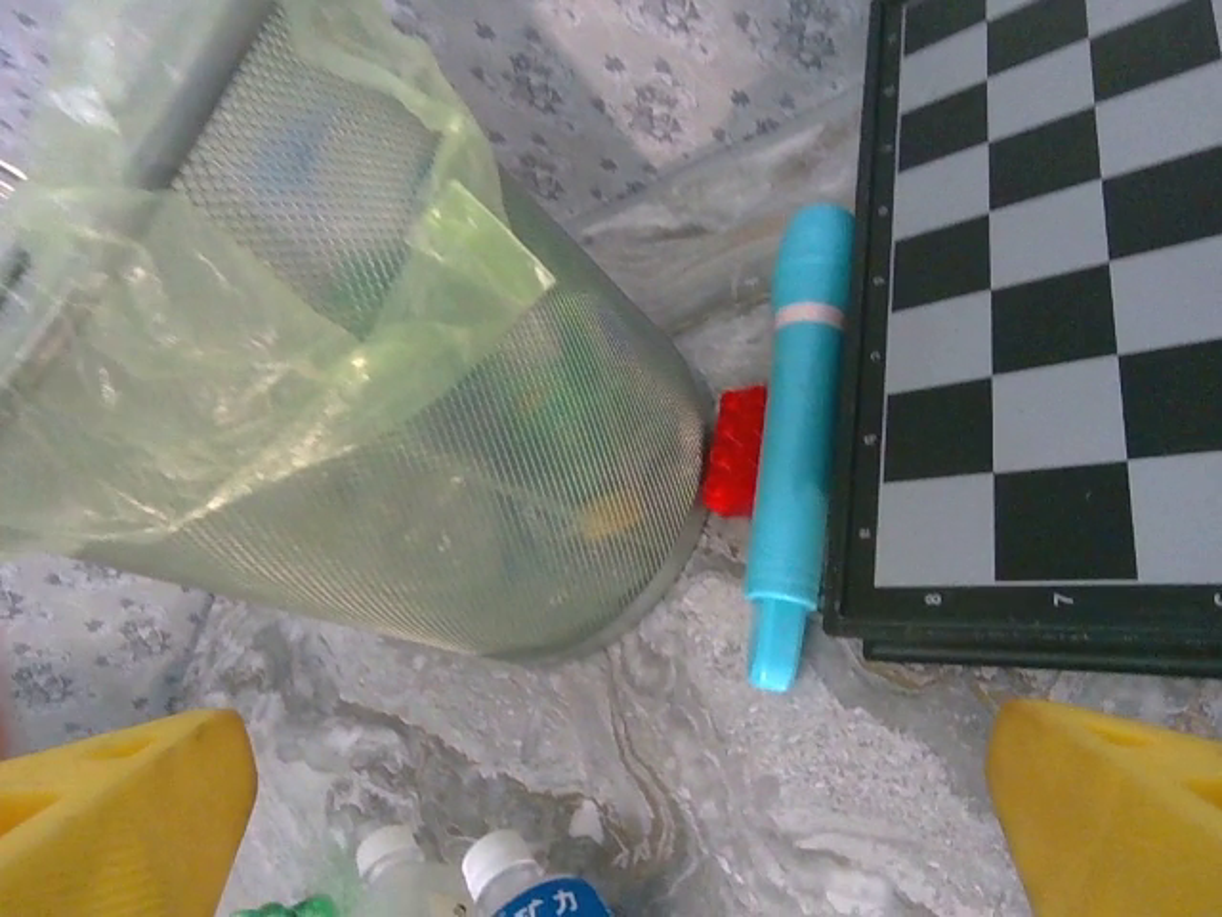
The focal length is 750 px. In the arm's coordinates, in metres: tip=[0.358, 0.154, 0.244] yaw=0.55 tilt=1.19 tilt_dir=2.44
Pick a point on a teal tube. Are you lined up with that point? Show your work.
Teal tube: at (816, 247)
Where the gripper would land if lowered vertically: (1023, 875)
Gap right in the image ≈ -0.005 m
Gap up in the image ≈ 0.267 m
Image right, in the arm's axes = (cos(yaw), sin(yaw)) = (cos(0.55), sin(0.55)) = (0.853, 0.523)
Image up, in the arm's axes = (-sin(yaw), cos(yaw)) = (-0.523, 0.853)
Move = gap right × image right + gap up × image up = -0.005 × (0.853, 0.523) + 0.267 × (-0.523, 0.853) = (-0.144, 0.225) m
Target = tip + move = (0.358, 0.154) + (-0.144, 0.225) = (0.214, 0.379) m
Distance to move = √((-0.144)² + 0.225²) = 0.267 m
Lined up (within 0.02 m)? 0.267 ≥ 0.02, so no
